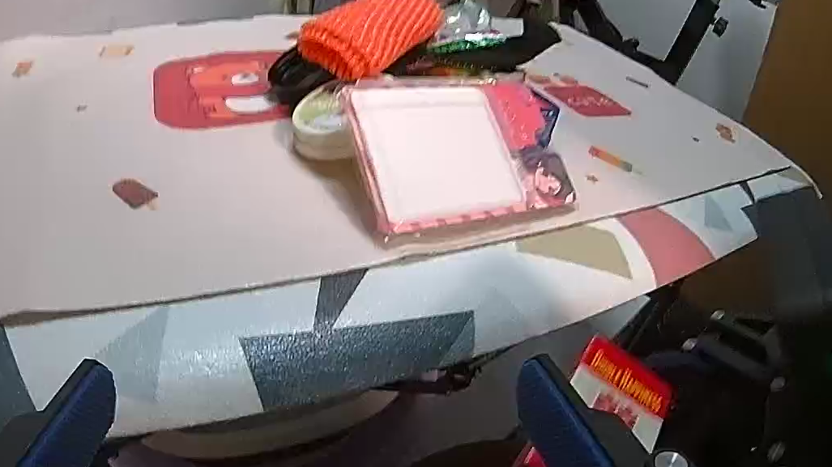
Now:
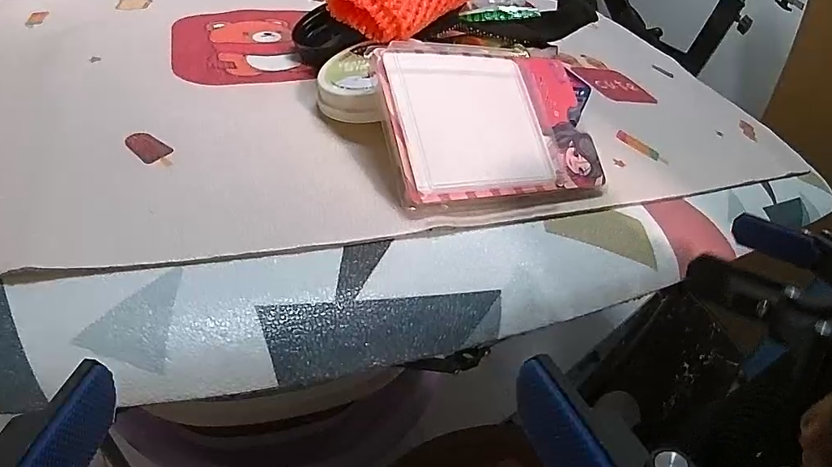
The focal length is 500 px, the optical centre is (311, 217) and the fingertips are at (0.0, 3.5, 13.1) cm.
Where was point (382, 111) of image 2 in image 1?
[353, 147]
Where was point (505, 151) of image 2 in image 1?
[475, 177]
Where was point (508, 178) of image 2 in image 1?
[478, 203]
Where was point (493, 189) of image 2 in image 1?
[463, 215]
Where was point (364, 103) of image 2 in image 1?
[336, 140]
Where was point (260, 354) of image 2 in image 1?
[245, 382]
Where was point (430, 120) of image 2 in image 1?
[399, 153]
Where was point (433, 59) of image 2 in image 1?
[400, 94]
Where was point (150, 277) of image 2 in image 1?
[140, 315]
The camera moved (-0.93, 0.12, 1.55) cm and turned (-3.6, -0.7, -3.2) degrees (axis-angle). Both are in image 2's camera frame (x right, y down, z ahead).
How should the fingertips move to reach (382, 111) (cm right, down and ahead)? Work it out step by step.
Match in image 1: (353, 147)
Lens distortion: too large to triangulate
Estimated depth ≈ 27.7 cm
Right of the camera ≈ 4.1 cm
Down from the camera ≈ -6.0 cm
From the fingertips = (right, down, depth) − fingertips = (4.1, -6.0, 27.7) − (0.0, 3.5, 13.1) = (4.1, -9.5, 14.6) cm
If I closed now, would that point be between the fingertips? no
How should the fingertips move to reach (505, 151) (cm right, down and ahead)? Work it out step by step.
Match in image 1: (475, 177)
Lens distortion: too large to triangulate
Estimated depth ≈ 28.1 cm
Right of the camera ≈ 11.6 cm
Down from the camera ≈ -3.9 cm
From the fingertips = (right, down, depth) − fingertips = (11.6, -3.9, 28.1) − (0.0, 3.5, 13.1) = (11.6, -7.4, 15.0) cm
If I closed now, would that point be between the fingertips? no
